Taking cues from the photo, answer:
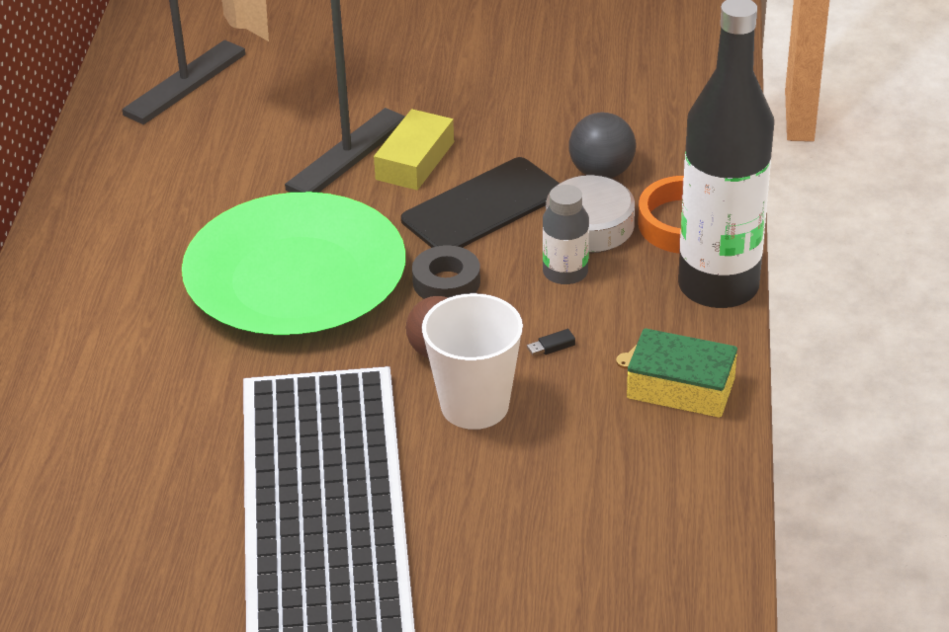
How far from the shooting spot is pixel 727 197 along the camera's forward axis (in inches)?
68.88

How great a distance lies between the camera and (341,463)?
1.670 meters

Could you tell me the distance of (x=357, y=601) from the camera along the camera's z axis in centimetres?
155.7

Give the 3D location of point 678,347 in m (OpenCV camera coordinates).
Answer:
(0.179, 0.027, 1.738)

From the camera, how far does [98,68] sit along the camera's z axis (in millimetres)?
2157

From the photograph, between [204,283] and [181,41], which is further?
[181,41]

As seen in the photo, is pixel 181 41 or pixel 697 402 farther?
pixel 181 41

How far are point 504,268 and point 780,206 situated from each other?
1.358m

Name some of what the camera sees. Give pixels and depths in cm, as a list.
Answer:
- bottle (565, 236): 182.7 cm
- cup (473, 379): 167.0 cm

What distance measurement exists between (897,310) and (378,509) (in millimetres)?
1519

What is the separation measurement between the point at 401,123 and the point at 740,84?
1.442 feet

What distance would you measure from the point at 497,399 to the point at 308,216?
33.8cm

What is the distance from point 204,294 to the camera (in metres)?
1.838

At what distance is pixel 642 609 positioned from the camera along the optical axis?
1563 millimetres

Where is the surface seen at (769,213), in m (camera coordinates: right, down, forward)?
(0.467, -0.162, 3.145)

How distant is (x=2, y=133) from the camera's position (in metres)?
1.912

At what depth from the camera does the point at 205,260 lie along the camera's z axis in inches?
73.99
